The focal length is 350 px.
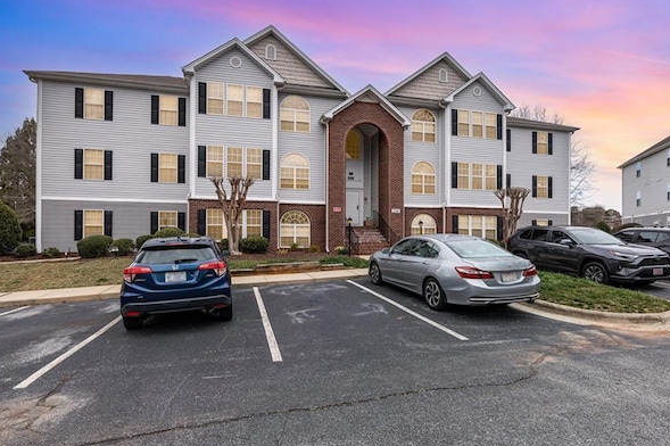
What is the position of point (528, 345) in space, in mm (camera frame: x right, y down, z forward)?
(2815, 1783, 5052)

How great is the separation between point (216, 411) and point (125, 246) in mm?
14816

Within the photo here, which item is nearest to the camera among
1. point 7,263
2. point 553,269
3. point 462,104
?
point 553,269

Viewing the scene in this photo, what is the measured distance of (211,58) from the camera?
17386mm

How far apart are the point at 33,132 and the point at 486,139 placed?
1732 inches

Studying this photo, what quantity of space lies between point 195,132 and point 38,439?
53.7 feet

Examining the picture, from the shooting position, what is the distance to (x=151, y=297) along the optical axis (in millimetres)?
5705

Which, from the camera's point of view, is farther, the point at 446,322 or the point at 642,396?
the point at 446,322

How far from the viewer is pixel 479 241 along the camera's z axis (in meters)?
7.70

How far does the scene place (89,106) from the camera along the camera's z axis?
57.4ft

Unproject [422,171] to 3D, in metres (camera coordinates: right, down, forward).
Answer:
(5.36, -3.17, 21.32)

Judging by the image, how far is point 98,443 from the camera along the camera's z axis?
2755 millimetres

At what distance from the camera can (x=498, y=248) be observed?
753cm

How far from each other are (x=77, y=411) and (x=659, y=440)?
5.09 m

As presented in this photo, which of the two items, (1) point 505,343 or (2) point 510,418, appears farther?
(1) point 505,343

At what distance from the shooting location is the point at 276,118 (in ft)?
60.8

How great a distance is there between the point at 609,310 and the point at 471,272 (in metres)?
2.76

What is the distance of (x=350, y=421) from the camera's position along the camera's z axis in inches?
119

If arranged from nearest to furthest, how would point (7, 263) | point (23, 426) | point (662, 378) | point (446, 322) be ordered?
point (23, 426)
point (662, 378)
point (446, 322)
point (7, 263)

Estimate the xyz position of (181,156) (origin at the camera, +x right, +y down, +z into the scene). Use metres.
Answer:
(-8.32, -3.60, 18.58)

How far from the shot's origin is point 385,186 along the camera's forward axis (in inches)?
799

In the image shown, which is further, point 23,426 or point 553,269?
point 553,269

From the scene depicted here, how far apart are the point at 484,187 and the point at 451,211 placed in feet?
9.55
